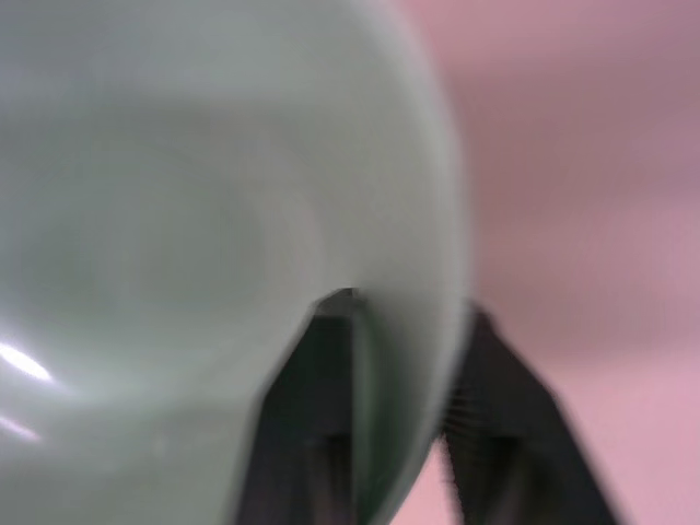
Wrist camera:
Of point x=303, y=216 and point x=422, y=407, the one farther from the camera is point x=303, y=216.
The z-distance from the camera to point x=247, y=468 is 6 cm.
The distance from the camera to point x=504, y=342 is 7 cm.
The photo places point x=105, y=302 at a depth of 11 cm.
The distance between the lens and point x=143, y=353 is 11 cm.
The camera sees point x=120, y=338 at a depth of 11 cm.
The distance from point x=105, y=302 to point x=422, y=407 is 8 cm.
